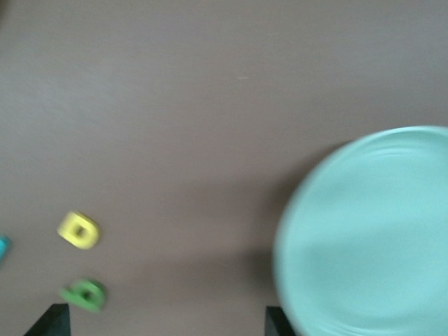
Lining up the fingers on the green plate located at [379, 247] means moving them 7 inches to the right and 0 inches up.
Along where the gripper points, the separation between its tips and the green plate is 4 inches.
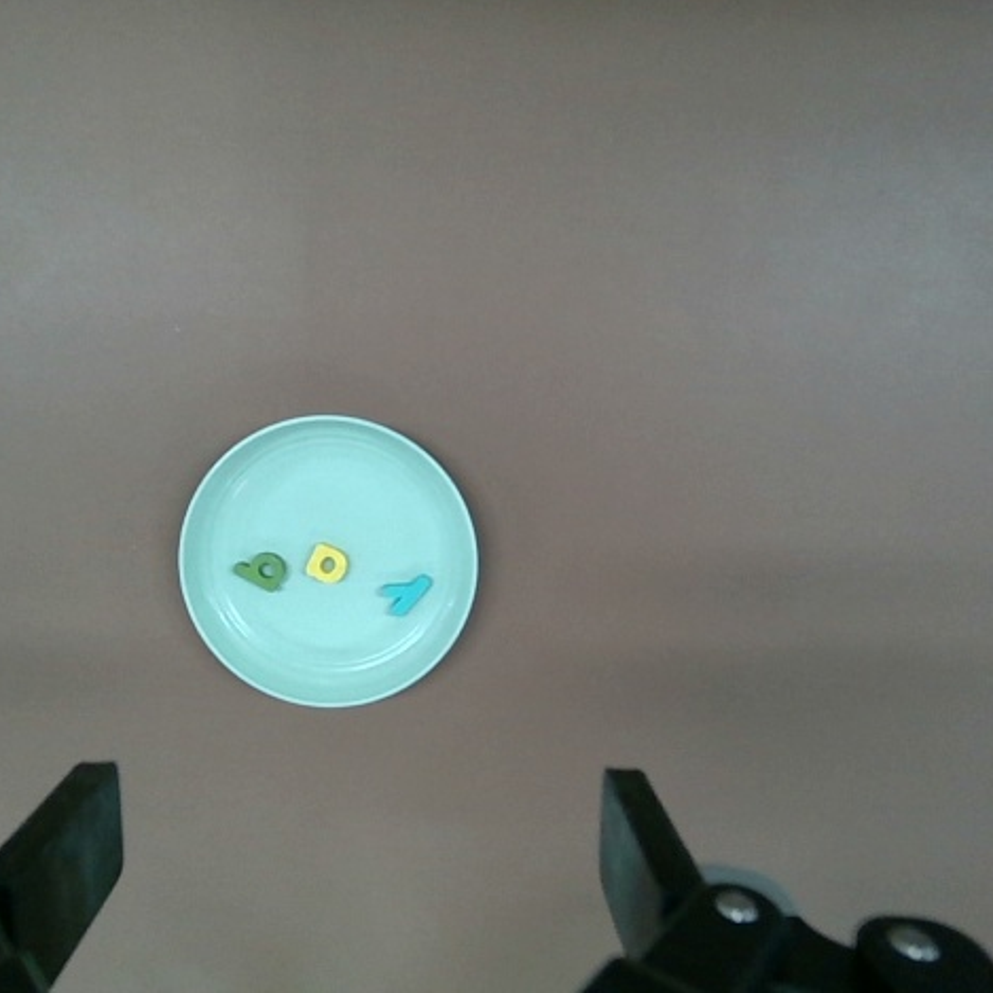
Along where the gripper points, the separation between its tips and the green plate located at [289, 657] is 16 inches.
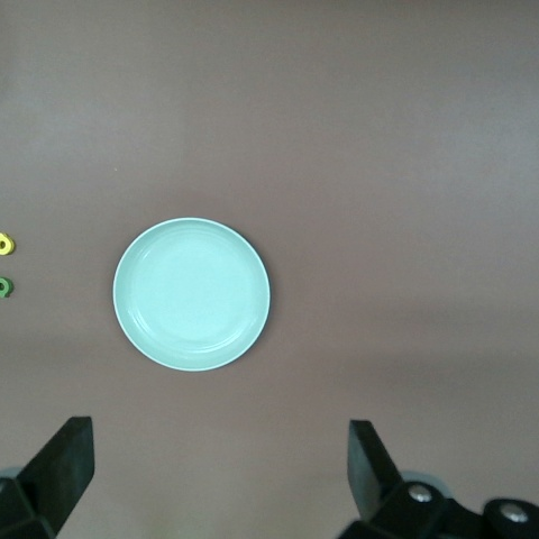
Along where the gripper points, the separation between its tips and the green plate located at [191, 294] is 16 inches.
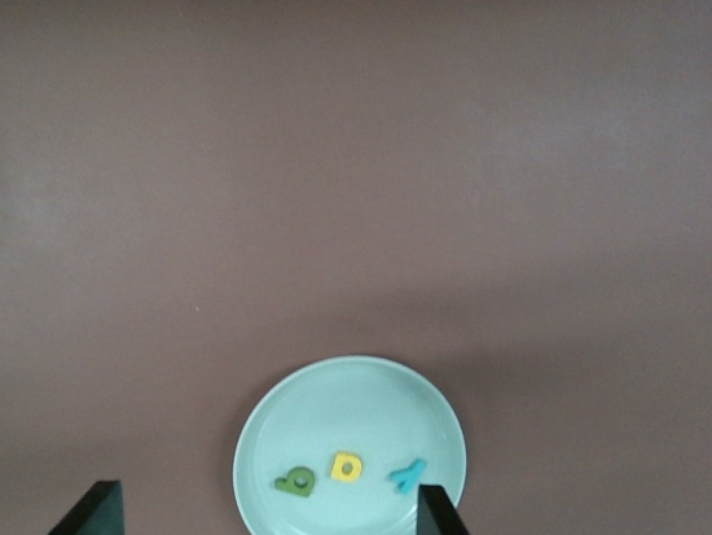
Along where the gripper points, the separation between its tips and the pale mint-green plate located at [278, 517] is 10 inches.
